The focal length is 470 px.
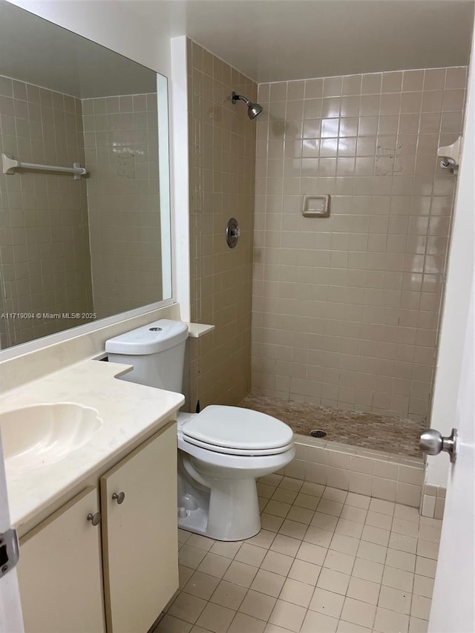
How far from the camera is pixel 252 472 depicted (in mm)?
1733

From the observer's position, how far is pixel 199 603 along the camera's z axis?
1.59 m

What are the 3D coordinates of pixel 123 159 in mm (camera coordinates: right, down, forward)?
(-507, -700, 2080)

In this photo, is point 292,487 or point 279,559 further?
point 292,487

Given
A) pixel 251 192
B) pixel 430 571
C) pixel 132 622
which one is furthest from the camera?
pixel 251 192

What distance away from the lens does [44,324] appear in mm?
1633

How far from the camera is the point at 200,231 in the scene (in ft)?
7.51

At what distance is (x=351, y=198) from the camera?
8.84ft

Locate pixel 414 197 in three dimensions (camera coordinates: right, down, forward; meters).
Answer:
(0.97, -0.65, 2.56)

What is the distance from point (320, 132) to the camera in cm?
269

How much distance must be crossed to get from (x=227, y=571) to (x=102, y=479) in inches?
36.5

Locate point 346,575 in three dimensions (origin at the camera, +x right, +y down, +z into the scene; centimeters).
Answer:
(41, 96, 173)

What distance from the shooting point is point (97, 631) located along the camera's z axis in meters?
1.11

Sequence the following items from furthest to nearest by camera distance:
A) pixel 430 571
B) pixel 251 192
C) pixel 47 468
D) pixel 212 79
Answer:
pixel 251 192
pixel 212 79
pixel 430 571
pixel 47 468

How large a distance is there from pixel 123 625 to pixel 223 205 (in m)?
1.91

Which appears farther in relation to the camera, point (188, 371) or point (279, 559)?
point (188, 371)

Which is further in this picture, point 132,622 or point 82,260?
point 82,260

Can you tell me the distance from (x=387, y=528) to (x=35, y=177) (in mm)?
2008

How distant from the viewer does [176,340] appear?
187 centimetres

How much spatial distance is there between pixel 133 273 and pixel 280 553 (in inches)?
52.7

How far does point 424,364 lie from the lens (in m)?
2.70

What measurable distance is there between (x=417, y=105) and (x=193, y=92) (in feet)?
3.99

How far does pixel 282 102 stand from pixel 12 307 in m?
1.95
